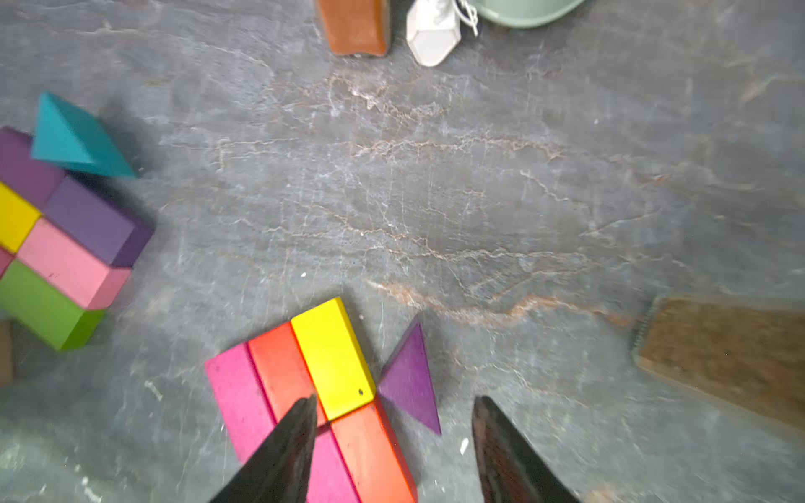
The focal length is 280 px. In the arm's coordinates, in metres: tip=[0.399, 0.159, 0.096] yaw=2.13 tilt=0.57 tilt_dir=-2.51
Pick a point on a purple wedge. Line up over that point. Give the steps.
Purple wedge: at (410, 383)
Going straight down, the gripper lands at: (401, 362)
Gap right in the image ~ 0.005 m
Gap up in the image ~ -0.010 m
Image right, in the arm's axes = (cos(yaw), sin(yaw)) = (cos(2.13), sin(2.13)) = (-0.531, 0.848)
Image up, in the arm's axes = (-sin(yaw), cos(yaw)) = (-0.848, -0.531)
Move = gap right * image right + gap up * image up = 0.005 * (-0.531, 0.848) + (-0.010) * (-0.848, -0.531) = (0.006, 0.010) m
Target = tip + move = (0.399, 0.159) + (0.006, 0.010) = (0.405, 0.169) m
Distance to move = sqrt(0.006**2 + 0.010**2) = 0.012 m
Lined up before the move (within 0.02 m)? 0.012 < 0.02, so yes
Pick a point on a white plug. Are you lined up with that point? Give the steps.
White plug: at (432, 35)
Going straight down, the gripper lands at: (401, 362)
Gap right in the image ~ 0.018 m
Gap up in the image ~ 0.175 m
Image right, in the arm's axes = (cos(yaw), sin(yaw)) = (cos(2.13), sin(2.13)) = (-0.531, 0.848)
Image up, in the arm's axes = (-sin(yaw), cos(yaw)) = (-0.848, -0.531)
Move = gap right * image right + gap up * image up = 0.018 * (-0.531, 0.848) + 0.175 * (-0.848, -0.531) = (-0.158, -0.078) m
Target = tip + move = (0.399, 0.159) + (-0.158, -0.078) = (0.241, 0.081) m
Distance to move = sqrt((-0.158)**2 + (-0.078)**2) = 0.176 m
Lined up (within 0.02 m)? 0.176 >= 0.02, so no
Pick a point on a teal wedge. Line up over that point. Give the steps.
Teal wedge: at (73, 139)
Going straight down, the gripper lands at: (401, 362)
Gap right in the image ~ -0.199 m
Gap up in the image ~ 0.119 m
Image right, in the arm's axes = (cos(yaw), sin(yaw)) = (cos(2.13), sin(2.13)) = (-0.531, 0.848)
Image up, in the arm's axes = (-sin(yaw), cos(yaw)) = (-0.848, -0.531)
Move = gap right * image right + gap up * image up = -0.199 * (-0.531, 0.848) + 0.119 * (-0.848, -0.531) = (0.005, -0.232) m
Target = tip + move = (0.399, 0.159) + (0.005, -0.232) = (0.404, -0.073) m
Distance to move = sqrt(0.005**2 + (-0.232)**2) = 0.232 m
Lined up before the move (within 0.02 m)? 0.232 >= 0.02, so no
